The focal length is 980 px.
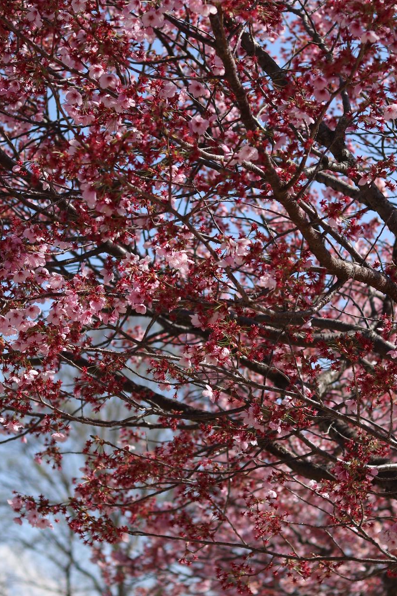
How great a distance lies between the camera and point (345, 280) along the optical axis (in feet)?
17.8

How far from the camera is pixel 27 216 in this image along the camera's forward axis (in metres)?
6.10

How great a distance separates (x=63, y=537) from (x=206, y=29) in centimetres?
1785

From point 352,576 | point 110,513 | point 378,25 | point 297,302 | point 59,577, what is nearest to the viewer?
point 378,25

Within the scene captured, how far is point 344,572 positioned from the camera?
10633 mm

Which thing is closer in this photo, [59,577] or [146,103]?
[146,103]

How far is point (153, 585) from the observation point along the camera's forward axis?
14.6 m

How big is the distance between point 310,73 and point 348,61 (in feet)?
1.73

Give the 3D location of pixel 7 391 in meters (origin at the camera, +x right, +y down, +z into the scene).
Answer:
(-1.08, 0.53, 5.56)

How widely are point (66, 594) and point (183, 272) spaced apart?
61.0ft

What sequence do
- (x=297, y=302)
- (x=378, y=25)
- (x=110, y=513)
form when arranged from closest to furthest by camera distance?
(x=378, y=25)
(x=297, y=302)
(x=110, y=513)

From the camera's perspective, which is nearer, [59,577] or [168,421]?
[168,421]

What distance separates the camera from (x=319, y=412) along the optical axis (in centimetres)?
562

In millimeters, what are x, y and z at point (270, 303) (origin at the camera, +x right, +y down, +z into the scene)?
(391, 30, 5340)

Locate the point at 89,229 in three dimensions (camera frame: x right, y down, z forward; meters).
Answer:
(-0.55, -0.35, 4.94)

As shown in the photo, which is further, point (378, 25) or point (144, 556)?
point (144, 556)

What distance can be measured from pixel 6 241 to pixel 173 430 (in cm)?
172

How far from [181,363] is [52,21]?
1.98m

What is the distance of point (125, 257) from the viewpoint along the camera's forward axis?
5686 millimetres

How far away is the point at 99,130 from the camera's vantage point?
15.7ft

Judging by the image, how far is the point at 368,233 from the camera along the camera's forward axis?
23.1 feet

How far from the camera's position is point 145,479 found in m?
5.78

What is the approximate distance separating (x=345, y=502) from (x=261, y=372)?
0.84 m
